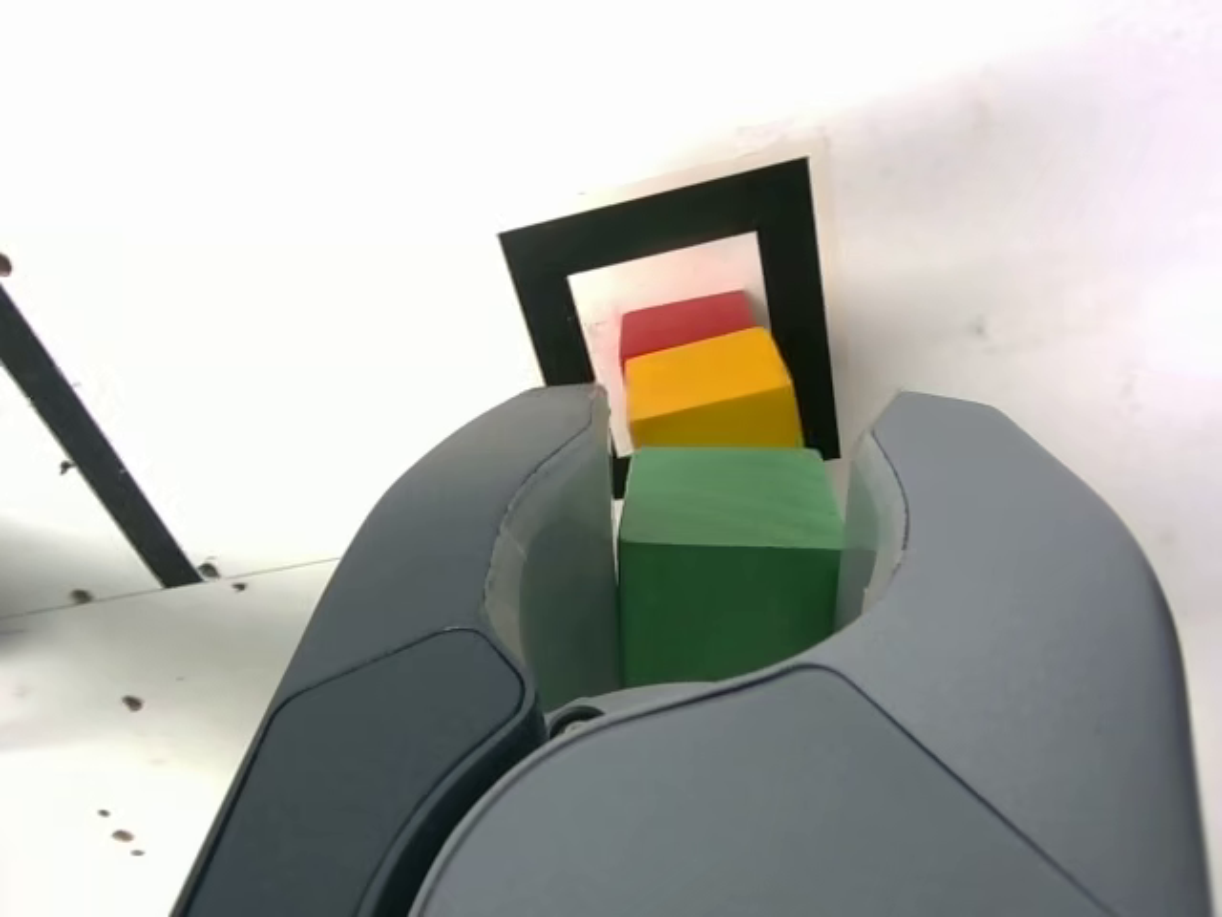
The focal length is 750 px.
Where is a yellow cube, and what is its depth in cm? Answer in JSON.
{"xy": [718, 390], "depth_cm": 18.0}
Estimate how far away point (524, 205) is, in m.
0.231
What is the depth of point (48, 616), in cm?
33.2
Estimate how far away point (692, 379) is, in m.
0.189
